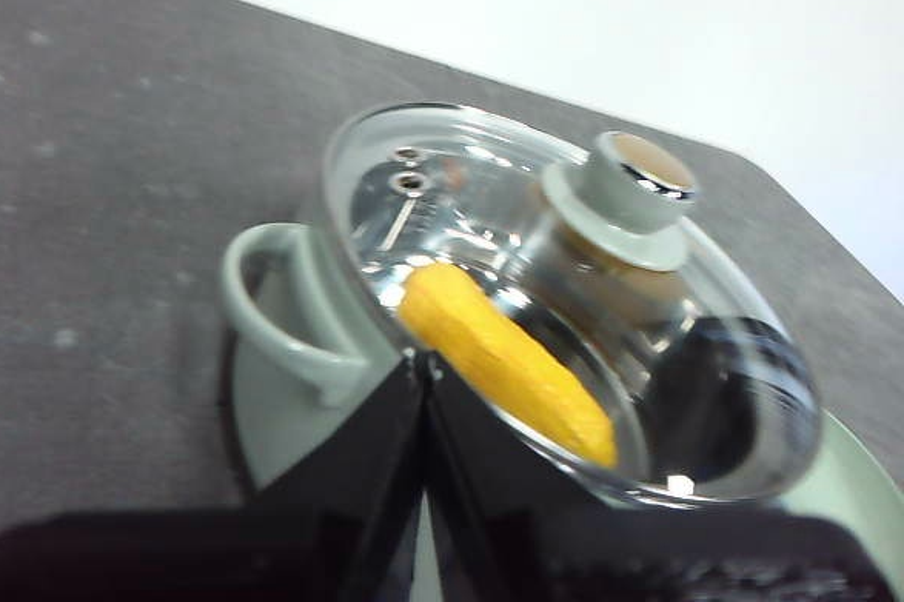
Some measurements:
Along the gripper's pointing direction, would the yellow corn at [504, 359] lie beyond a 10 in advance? No.
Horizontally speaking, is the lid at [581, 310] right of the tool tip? Yes.
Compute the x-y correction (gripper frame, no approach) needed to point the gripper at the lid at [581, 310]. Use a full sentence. The alignment correction needed for the lid at [581, 310] in gripper coordinates is 8.8 cm to the right and 10.3 cm down.
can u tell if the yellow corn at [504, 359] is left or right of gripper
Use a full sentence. The lateral correction needed for the yellow corn at [504, 359] is to the right.
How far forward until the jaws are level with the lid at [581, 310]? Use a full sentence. The fingertips would come level with the lid at [581, 310] after a forward move of 23.2 cm.
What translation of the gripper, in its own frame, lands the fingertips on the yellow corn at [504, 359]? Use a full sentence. The TCP reaches the yellow corn at [504, 359] after a tool-frame translation of 3.8 cm to the right, 9.7 cm down and 16.8 cm forward.
